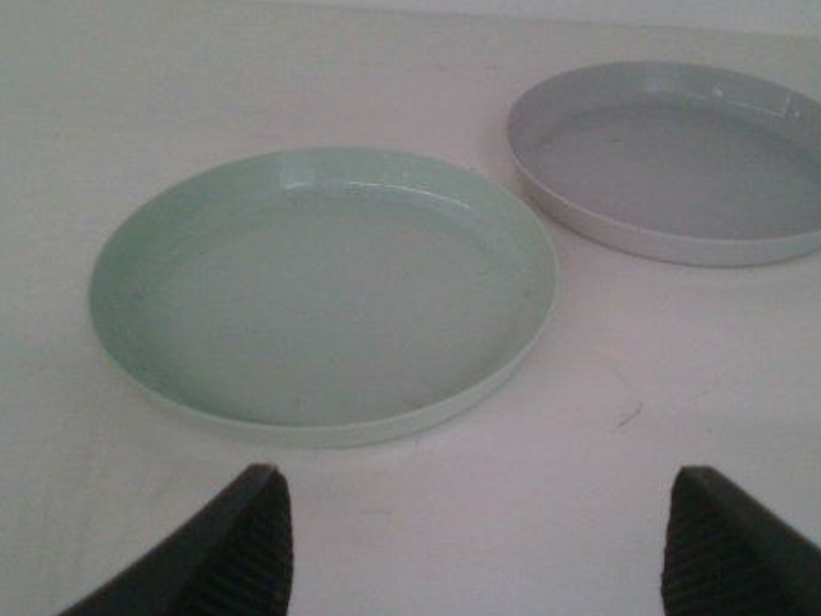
How far sideways must you move the gripper to be aligned with the mint green bowl at (323, 290)? In cm, please. left: 5.9 centimeters
how far is the mint green bowl at (323, 290) in front of gripper along the direction its pointing
In cm, please. 23.0 centimeters
